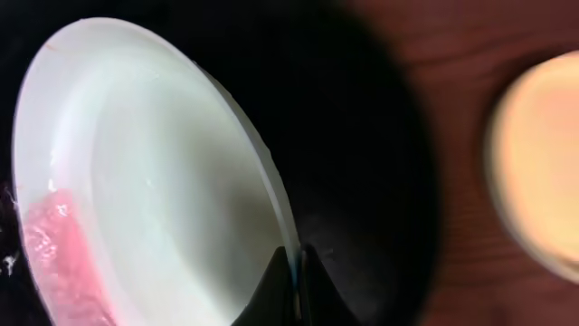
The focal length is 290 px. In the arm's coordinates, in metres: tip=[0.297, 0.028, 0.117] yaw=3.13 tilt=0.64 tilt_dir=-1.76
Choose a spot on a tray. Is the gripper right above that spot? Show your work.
Tray: at (362, 136)
Going straight down, the gripper lands at: (265, 242)
Gap right in the picture: about 0.076 m
Gap up in the picture: about 0.083 m
Picture right, in the arm's axes = (cos(yaw), sin(yaw)) = (cos(3.13), sin(3.13)) = (-1.000, 0.012)
Picture up, in the arm's axes = (-sin(yaw), cos(yaw)) = (-0.012, -1.000)
Move = gap right * picture right + gap up * picture up = 0.076 * (-1.000, 0.012) + 0.083 * (-0.012, -1.000) = (-0.077, -0.082) m
Goal = tip + move = (0.297, 0.028) + (-0.077, -0.082) = (0.220, -0.054) m
Length of the move = sqrt((-0.077)^2 + (-0.082)^2) = 0.112 m
Lined up (within 0.02 m)? 0.112 >= 0.02, so no
